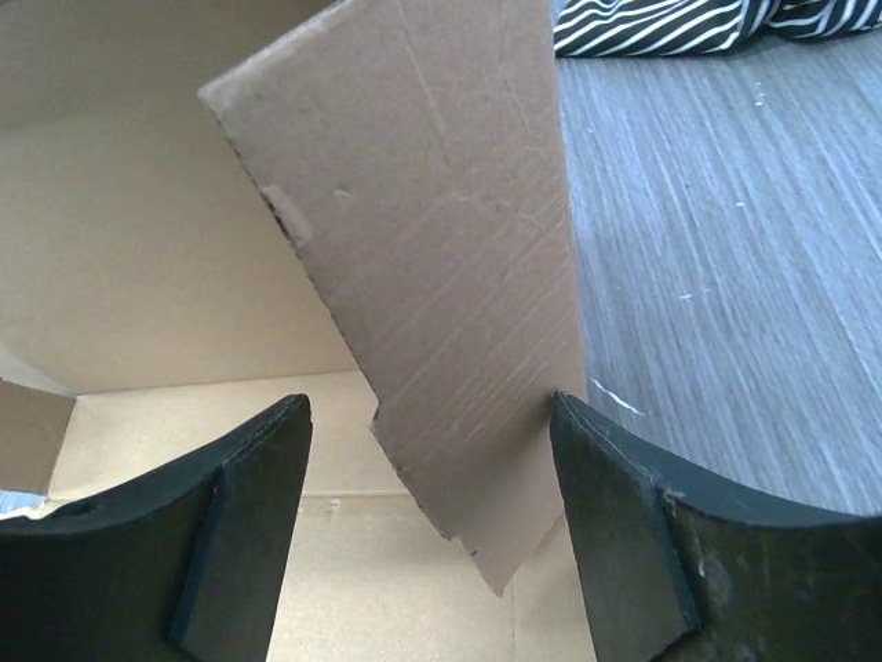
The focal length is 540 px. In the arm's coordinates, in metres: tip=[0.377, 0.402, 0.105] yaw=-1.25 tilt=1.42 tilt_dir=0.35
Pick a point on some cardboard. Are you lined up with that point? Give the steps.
Cardboard: pixel (393, 130)
Spot straight below the gripper: (477, 488)
Error right in the picture ~ 0.015 m (as if seen from straight overhead; perspective puts the point's pixel left of the landing spot)
Error up in the picture ~ 0.005 m
Picture right, in the arm's axes = (cos(yaw), sin(yaw)) = (cos(-1.25), sin(-1.25)) = (0.315, -0.949)
Picture up, in the arm's axes = (-sin(yaw), cos(yaw)) = (0.949, 0.315)
Move = error right * picture right + error up * picture up = 0.015 * (0.315, -0.949) + 0.005 * (0.949, 0.315) = (0.009, -0.013) m
Goal = tip + move = (0.377, 0.402) + (0.009, -0.013) = (0.386, 0.389) m
Length of the move = sqrt(0.009**2 + (-0.013)**2) = 0.016 m
Lined up (within 0.02 m)? 0.016 < 0.02, so yes
